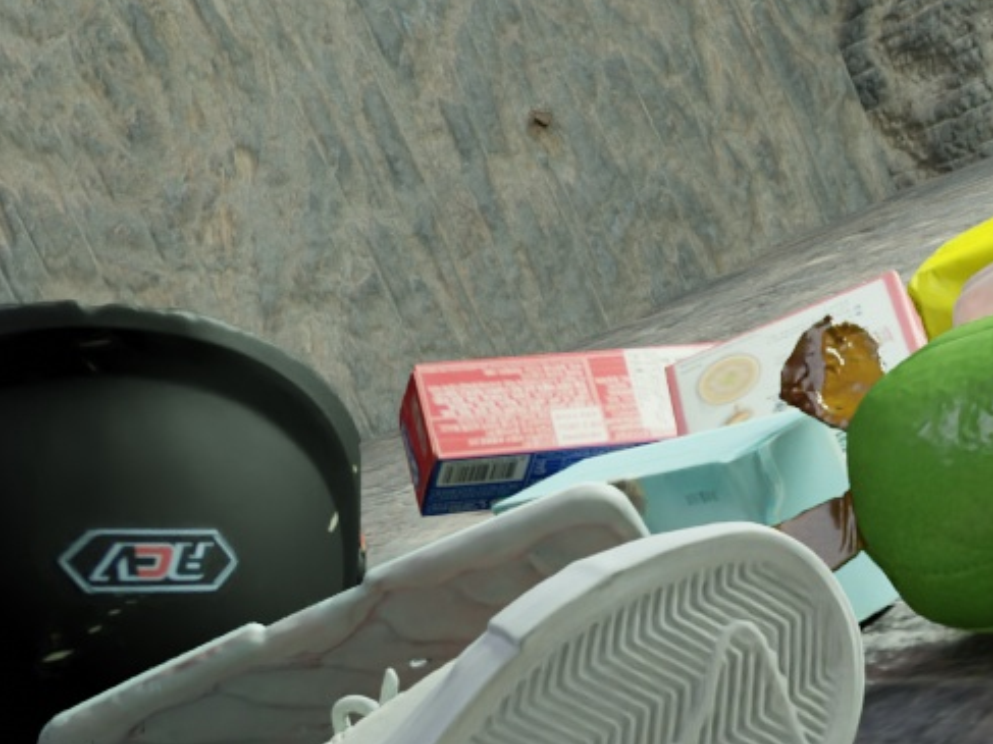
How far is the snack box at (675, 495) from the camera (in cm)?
69.5
